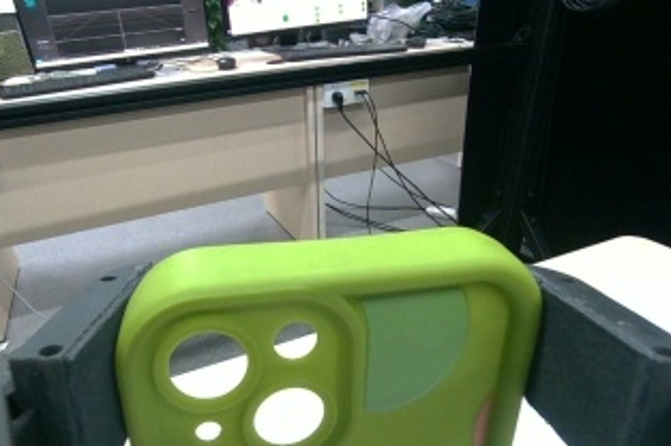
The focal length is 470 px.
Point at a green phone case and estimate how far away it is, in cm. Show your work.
Pixel: (416, 303)
Endpoints: (116, 370), (526, 370)
Span in the image = 526 - 116 = 410 px
Real span ~ 7.6 cm
Distance = focal length * real span / span in the image = 470 * 7.6 / 410 = 8.7 cm
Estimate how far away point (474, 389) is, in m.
0.090
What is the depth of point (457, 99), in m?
1.768
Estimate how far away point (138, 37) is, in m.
1.660
